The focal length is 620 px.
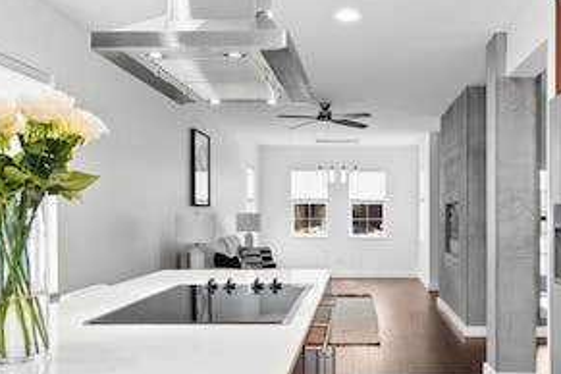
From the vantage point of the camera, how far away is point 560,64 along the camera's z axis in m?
3.11

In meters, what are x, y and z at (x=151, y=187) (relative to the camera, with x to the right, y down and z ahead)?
(-1.12, 0.02, 5.67)

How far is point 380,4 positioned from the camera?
153 inches

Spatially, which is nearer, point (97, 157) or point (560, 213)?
point (560, 213)

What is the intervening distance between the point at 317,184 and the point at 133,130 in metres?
7.03

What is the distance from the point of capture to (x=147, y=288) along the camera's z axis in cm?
296

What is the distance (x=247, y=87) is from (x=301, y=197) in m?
9.63

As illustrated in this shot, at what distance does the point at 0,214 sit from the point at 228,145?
796 cm

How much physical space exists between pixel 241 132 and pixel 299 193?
2.50 metres

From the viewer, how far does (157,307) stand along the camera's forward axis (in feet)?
7.67

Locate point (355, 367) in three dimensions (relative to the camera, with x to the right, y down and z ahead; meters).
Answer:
(0.63, 1.49, 5.01)

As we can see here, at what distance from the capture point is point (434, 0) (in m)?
3.79

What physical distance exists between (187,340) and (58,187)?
0.54 m

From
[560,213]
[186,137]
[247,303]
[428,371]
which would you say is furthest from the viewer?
[186,137]

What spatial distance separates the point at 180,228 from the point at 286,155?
6.34 metres

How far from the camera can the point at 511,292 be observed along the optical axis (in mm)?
4452

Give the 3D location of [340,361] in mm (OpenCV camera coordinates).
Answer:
(528, 1515, 5279)

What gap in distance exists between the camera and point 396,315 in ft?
24.9

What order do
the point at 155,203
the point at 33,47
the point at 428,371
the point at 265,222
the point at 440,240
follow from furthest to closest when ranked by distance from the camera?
1. the point at 265,222
2. the point at 440,240
3. the point at 155,203
4. the point at 428,371
5. the point at 33,47

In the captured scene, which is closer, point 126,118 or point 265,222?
point 126,118

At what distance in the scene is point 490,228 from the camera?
15.3 ft

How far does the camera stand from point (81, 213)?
14.3ft

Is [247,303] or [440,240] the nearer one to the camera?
[247,303]
